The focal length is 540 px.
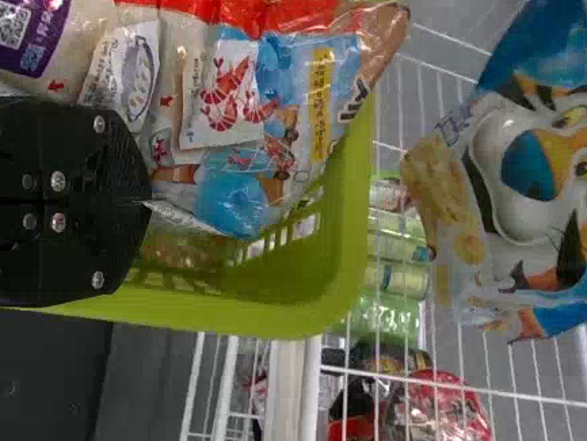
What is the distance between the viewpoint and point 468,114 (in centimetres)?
42.0

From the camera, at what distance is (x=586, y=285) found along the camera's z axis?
0.330 m

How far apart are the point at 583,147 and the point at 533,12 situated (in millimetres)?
121

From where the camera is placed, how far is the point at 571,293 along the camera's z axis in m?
0.341

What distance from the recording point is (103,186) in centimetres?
15.1

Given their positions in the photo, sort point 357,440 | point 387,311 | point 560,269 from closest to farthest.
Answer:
1. point 560,269
2. point 357,440
3. point 387,311

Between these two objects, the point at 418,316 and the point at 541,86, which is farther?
the point at 418,316

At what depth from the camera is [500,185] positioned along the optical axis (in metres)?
0.377

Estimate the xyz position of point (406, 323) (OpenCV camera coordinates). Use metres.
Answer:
(0.142, 0.130, 0.672)

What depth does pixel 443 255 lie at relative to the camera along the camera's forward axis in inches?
16.75

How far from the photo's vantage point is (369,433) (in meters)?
0.502

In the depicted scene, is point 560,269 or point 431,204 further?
point 431,204

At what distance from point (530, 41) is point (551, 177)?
11.0cm

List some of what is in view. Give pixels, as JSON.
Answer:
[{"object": "green basket", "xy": [284, 308]}, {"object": "red-edged snack bag", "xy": [216, 82]}]

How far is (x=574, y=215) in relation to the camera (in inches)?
13.11

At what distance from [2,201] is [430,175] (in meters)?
0.371

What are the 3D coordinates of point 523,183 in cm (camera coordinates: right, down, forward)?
(16.1, -2.6, 36.3)

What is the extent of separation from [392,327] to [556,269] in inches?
13.46
